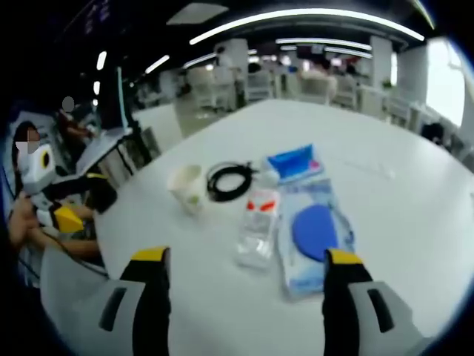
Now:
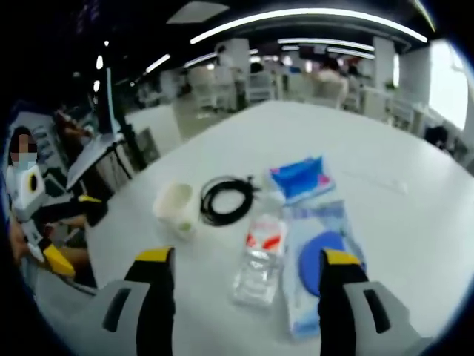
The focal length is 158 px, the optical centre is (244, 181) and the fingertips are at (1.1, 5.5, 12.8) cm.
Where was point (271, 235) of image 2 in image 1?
[267, 200]
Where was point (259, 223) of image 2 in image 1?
[257, 192]
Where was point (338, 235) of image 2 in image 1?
[326, 208]
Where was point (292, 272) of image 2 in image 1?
[286, 236]
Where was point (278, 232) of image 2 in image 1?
[273, 199]
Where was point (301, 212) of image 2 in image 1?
[293, 189]
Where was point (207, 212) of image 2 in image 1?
[212, 190]
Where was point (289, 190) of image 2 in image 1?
[283, 172]
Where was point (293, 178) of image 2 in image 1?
[287, 162]
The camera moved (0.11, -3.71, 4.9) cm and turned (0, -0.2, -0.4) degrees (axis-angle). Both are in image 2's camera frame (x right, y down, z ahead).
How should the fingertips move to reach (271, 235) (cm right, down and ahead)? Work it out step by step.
In image 1: (267, 200)
Lens distortion: too large to triangulate
Depth by eye ≈ 18.4 cm
Right of the camera ≈ 3.4 cm
Down from the camera ≈ 6.7 cm
From the fingertips = (right, down, depth) - fingertips = (3.4, 6.7, 18.4) - (1.1, 5.5, 12.8) = (2.3, 1.2, 5.6) cm
Would closing now pinch that exact spot? no
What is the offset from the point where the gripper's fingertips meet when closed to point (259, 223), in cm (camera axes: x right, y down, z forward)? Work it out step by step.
In image 1: (257, 192)
Lens distortion: small
Without the rotation = (257, 192) rotated by (0, 0.2, 0.4) degrees = (257, 192)
Disparity in y = 192 - 223 = -31 px
Pixels from centre = 192 - 181 = 11 px
Depth = (focal length × move down - pixels from centre × move ahead) / disparity = (158 × (-3.71) - 11 × 4.9) / (-31) = (-586.18 - 53.9) / (-31) = -640.08 / (-31) = 20.6 cm
Right of the camera ≈ 2.1 cm
Down from the camera ≈ 5.7 cm
From the fingertips = (right, down, depth) - fingertips = (2.1, 5.7, 20.6) - (1.1, 5.5, 12.8) = (1.0, 0.2, 7.8) cm
Would closing now pinch that exact spot? no
